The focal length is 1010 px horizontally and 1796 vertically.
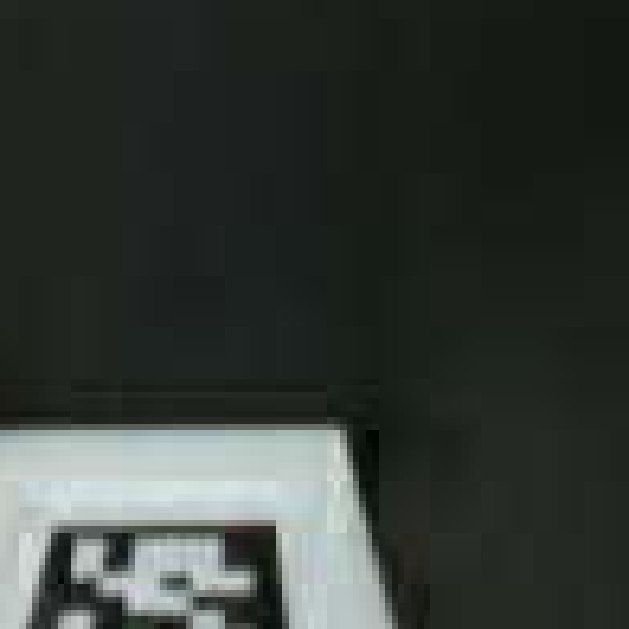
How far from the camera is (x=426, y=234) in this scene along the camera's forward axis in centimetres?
10.6

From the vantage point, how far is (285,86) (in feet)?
0.339

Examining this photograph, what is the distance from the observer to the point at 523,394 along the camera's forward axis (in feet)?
0.356

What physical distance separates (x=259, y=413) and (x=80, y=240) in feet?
0.071

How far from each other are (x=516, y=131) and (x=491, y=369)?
0.014 meters

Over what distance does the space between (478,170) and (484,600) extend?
2.6 centimetres

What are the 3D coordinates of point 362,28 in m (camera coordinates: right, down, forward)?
(0.005, -0.016, 0.103)

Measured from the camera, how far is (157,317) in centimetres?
10.6

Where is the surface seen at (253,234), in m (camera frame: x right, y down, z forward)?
(-0.006, -0.005, 0.105)

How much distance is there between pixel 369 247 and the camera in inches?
4.16

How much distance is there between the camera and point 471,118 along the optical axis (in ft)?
0.343

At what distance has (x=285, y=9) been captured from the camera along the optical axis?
4.03 inches

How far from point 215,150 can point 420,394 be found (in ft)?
0.085

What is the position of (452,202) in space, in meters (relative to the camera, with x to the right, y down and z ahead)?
(0.014, -0.006, 0.106)

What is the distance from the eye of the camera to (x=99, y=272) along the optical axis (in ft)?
0.344

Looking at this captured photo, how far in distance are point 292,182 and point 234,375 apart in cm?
1.3

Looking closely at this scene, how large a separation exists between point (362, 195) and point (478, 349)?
0.015 m

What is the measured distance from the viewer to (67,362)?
0.106m
